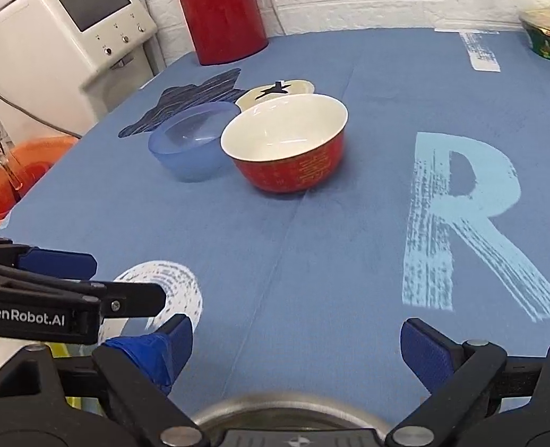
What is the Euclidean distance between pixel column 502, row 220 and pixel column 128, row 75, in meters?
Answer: 0.798 m
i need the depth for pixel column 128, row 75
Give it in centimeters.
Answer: Roughly 79.5 cm.
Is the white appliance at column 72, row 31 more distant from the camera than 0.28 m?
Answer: yes
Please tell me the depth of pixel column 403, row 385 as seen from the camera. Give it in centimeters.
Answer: 19.8 cm.
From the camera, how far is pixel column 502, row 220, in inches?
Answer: Approximately 10.3 in.
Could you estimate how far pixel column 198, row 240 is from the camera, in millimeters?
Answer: About 328 mm from the camera.
